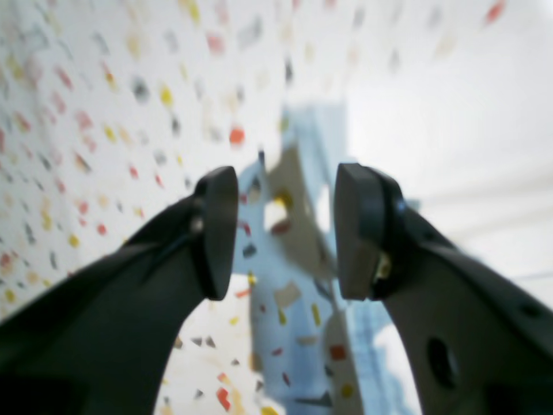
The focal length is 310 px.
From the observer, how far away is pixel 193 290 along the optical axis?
9.3 cm

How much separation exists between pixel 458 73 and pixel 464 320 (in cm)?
14.5

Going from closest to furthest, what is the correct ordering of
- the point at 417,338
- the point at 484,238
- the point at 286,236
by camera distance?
the point at 417,338 < the point at 484,238 < the point at 286,236

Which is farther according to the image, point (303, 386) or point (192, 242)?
point (303, 386)

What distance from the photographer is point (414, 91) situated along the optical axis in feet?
0.542

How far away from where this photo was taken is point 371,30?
0.559 ft

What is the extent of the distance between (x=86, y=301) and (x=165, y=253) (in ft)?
0.073

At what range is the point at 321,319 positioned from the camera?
192 millimetres

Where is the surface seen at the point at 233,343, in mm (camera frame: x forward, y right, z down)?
(217, -30, 94)

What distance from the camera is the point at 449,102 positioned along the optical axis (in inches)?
6.28

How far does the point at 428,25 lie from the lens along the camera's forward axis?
16.0 centimetres

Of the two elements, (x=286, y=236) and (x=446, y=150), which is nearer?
(x=446, y=150)

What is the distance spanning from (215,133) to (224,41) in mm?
58

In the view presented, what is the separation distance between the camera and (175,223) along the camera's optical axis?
0.087 meters

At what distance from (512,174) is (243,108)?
0.157 m

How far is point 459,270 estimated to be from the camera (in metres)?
0.064

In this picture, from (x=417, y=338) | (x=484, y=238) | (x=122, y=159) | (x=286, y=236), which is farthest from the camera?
(x=122, y=159)

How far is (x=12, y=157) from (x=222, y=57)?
0.222m

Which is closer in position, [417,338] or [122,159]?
[417,338]

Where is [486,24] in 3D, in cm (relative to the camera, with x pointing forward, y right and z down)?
(15.0, 10.5, -9.2)

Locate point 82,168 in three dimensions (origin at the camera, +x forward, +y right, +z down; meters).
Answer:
(0.259, -0.154, -0.031)

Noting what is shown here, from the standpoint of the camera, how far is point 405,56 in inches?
6.50

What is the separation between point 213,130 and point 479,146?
0.520 feet
